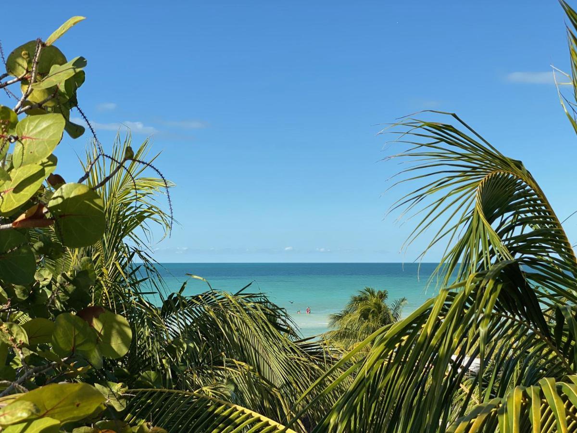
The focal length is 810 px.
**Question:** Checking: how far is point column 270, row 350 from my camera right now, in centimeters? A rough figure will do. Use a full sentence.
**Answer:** Point column 270, row 350 has a depth from the camera of 191 cm.

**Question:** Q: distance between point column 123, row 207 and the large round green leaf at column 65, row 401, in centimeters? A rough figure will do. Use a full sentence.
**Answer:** The direct distance between point column 123, row 207 and the large round green leaf at column 65, row 401 works out to 59 cm.

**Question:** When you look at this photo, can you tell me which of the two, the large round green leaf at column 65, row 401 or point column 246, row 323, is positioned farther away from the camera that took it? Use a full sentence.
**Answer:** For the large round green leaf at column 65, row 401 versus point column 246, row 323, the deeper object is point column 246, row 323.

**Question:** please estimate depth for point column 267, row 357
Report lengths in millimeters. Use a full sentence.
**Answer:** The depth of point column 267, row 357 is 1914 mm.

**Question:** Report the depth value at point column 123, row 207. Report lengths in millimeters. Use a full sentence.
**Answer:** The camera is separated from point column 123, row 207 by 1964 mm.

